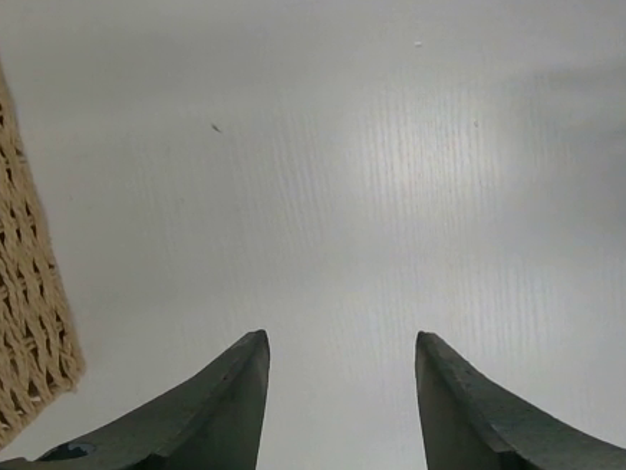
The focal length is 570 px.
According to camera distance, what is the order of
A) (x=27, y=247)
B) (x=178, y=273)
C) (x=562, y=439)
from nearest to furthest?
1. (x=562, y=439)
2. (x=27, y=247)
3. (x=178, y=273)

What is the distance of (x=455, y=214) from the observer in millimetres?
368

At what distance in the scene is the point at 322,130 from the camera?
359 millimetres

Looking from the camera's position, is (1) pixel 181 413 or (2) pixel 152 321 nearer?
(1) pixel 181 413

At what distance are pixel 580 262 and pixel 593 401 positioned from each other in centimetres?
10.7

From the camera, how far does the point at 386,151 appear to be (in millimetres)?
361

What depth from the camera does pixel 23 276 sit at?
338 mm

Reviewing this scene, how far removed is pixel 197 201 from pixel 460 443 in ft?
0.982

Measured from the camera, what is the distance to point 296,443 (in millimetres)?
399

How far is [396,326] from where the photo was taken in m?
0.382

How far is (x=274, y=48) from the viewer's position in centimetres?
35.1

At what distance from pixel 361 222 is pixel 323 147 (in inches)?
2.10

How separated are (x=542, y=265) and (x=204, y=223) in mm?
227

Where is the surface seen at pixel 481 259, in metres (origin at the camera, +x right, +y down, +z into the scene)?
(0.114, 0.016, 0.373)

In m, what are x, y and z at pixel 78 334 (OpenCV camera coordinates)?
(-0.158, 0.067, 0.385)

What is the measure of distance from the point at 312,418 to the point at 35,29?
0.997ft

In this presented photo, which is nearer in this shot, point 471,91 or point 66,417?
point 471,91

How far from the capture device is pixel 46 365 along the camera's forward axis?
347mm

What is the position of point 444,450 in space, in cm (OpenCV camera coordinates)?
(2.5, 4.2, 10.5)

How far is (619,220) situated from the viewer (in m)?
0.367

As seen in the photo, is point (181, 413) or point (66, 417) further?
point (66, 417)

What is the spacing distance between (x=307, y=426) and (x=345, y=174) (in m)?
0.180

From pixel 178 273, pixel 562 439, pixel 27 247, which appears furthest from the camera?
pixel 178 273
